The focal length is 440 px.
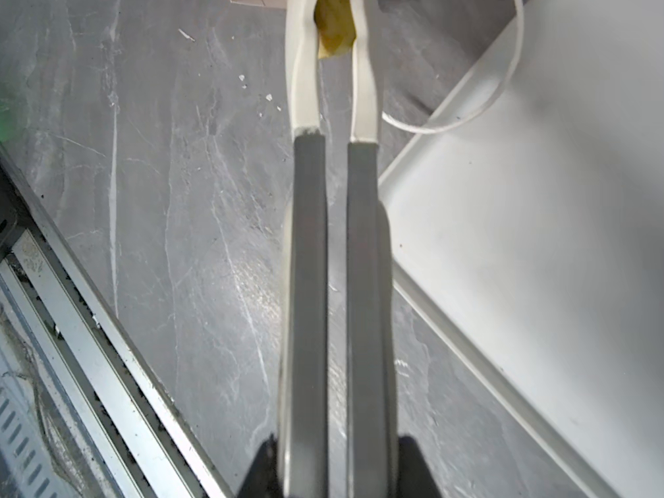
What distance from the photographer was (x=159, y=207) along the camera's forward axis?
31.6cm

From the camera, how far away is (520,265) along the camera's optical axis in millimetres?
229

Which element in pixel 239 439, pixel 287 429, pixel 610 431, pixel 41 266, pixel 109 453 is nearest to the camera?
pixel 287 429

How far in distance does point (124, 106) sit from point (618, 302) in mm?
344

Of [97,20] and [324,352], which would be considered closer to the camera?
[324,352]

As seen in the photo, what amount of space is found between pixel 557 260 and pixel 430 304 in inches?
2.61

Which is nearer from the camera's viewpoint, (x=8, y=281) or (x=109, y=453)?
(x=109, y=453)

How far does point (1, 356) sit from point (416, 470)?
1.261ft

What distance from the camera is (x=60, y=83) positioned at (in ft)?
1.188

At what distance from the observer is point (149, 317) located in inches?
12.23

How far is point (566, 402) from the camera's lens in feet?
0.718

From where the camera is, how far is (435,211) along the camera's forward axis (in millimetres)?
245

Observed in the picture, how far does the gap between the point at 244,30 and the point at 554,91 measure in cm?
20.5

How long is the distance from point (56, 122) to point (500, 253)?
35.4cm

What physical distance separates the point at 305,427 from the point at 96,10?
40.0cm

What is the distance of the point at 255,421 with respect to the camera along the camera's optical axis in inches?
10.91

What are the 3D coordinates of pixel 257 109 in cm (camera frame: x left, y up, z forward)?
(5.0, 8.9, 29.4)

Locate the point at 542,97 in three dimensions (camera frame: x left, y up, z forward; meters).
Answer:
(-0.112, 0.076, 0.230)

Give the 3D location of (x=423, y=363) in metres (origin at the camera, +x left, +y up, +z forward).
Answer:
(-0.050, -0.056, 0.245)

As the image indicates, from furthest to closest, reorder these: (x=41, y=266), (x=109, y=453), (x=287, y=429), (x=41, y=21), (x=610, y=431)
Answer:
(x=41, y=21) → (x=41, y=266) → (x=109, y=453) → (x=610, y=431) → (x=287, y=429)

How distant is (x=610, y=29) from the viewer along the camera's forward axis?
22.0 cm

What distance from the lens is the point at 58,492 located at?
31.7cm
